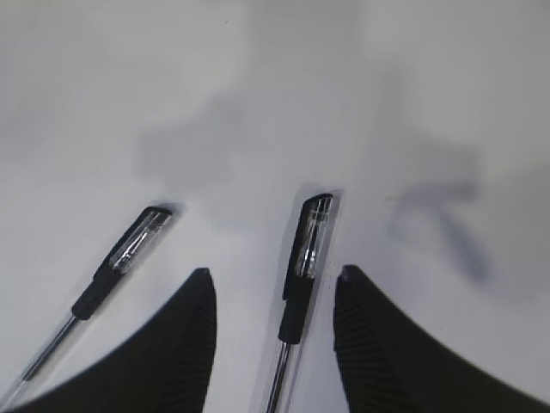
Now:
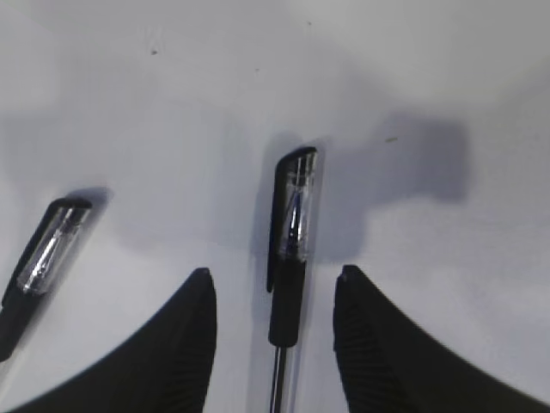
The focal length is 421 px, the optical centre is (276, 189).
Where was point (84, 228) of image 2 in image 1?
[163, 230]
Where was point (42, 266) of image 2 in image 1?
[130, 251]
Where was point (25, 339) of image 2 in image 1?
[102, 308]
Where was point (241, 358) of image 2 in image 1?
[255, 351]
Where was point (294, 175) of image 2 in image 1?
[314, 211]
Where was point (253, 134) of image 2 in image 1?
[290, 181]
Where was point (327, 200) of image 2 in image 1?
[337, 236]
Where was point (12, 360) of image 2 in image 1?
[89, 323]
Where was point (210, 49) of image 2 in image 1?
[271, 121]
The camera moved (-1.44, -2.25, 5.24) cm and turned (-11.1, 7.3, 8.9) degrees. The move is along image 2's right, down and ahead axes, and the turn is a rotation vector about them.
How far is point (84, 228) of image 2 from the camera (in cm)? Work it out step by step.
Same point in image 1: (163, 230)
Lens distortion: small
With the camera's turn undone = (163, 230) rotated by (11.1, -7.3, -8.9) degrees = (106, 170)
Parallax in y = 170 - 228 = -58 px
Pixels from centre = 170 - 189 = -19 px
Depth = (focal length * move down - pixels from centre * move ahead) / parallax = (421 * (-2.25) - (-19) * 5.24) / (-58) = (-947.25 - (-99.56)) / (-58) = -847.69 / (-58) = 14.6 cm
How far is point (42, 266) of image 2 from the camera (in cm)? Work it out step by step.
Same point in image 1: (130, 251)
Lens distortion: small
With the camera's turn undone = (130, 251) rotated by (11.1, -7.3, -8.9) degrees = (75, 197)
Parallax in y = 197 - 266 = -69 px
Pixels from centre = 197 - 189 = 8 px
Depth = (focal length * move down - pixels from centre * move ahead) / parallax = (421 * (-2.25) - 8 * 5.24) / (-69) = (-947.25 - 41.92) / (-69) = -989.17 / (-69) = 14.3 cm
